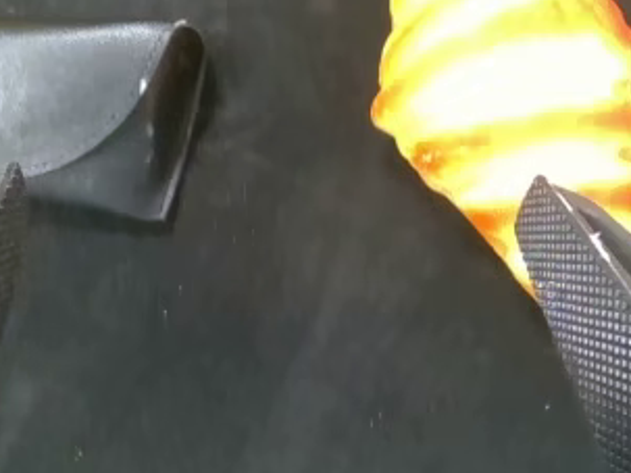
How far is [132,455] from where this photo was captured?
0.241 metres

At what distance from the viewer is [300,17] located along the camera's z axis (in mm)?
265

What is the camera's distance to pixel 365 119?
0.848 feet

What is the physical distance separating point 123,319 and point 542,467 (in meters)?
0.154

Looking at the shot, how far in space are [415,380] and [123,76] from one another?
14.7 centimetres

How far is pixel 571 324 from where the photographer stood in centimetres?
11.3

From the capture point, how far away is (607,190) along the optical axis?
0.217 m

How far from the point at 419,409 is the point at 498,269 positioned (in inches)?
2.21

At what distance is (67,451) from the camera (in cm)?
24.2

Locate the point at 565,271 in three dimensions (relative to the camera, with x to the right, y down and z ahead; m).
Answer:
(0.040, 0.006, 0.116)

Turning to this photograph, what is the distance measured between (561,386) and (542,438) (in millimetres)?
19

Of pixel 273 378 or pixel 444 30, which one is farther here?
pixel 273 378

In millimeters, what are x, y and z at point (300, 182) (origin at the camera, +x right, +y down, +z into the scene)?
(-6, -20, 255)

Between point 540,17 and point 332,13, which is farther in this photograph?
point 332,13

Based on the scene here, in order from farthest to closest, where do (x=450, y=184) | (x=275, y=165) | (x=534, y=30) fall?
(x=275, y=165)
(x=450, y=184)
(x=534, y=30)

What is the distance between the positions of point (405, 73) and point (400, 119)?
1.5cm

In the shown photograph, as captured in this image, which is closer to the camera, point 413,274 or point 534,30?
point 534,30

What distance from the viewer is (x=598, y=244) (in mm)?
108

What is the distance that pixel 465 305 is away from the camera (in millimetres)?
247

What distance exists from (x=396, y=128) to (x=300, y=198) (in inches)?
1.78

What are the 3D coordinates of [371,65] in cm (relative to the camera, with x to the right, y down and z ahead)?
(2.0, -6.5, 26.2)

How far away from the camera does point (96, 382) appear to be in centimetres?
24.5

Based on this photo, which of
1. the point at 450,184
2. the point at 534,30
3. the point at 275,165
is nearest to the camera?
the point at 534,30
